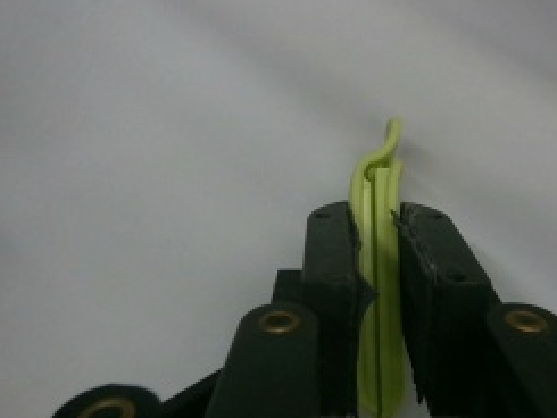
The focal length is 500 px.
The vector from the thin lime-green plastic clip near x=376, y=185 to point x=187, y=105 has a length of 6.8 centimeters.
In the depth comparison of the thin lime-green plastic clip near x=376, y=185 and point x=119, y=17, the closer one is the thin lime-green plastic clip near x=376, y=185.
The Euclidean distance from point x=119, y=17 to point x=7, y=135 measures 4.8 centimeters.
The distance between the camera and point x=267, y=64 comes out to 14.3 centimeters.
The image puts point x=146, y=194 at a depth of 13.3 centimeters.
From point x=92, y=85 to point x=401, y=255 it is 10.7 centimeters.
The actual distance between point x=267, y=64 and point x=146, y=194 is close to 5.0 centimeters.
